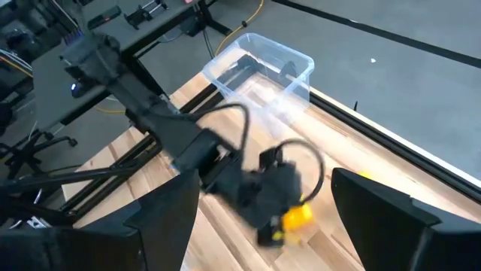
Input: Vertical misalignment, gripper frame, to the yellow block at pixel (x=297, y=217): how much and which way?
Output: I'd say 270 mm down.
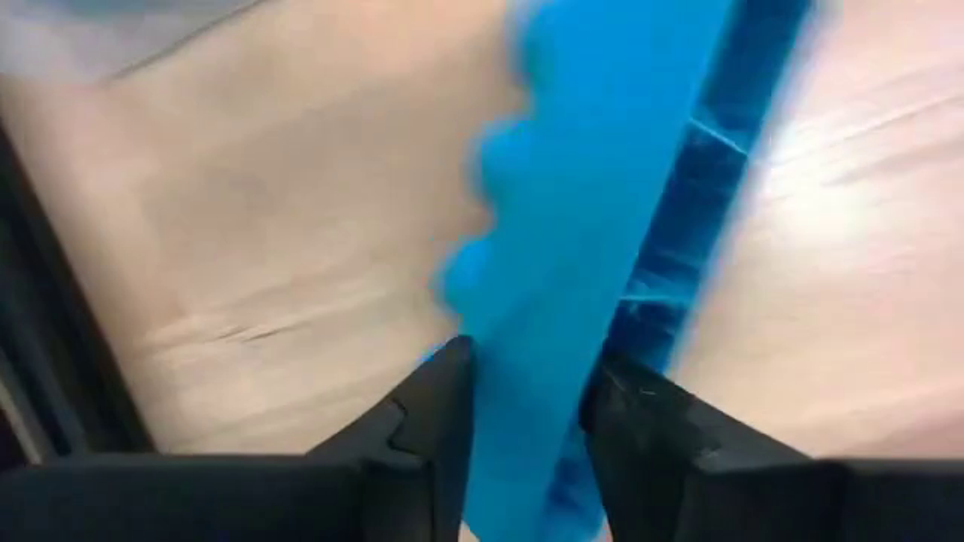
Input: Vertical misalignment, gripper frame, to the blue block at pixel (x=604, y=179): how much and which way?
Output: I'd say 42 mm up.
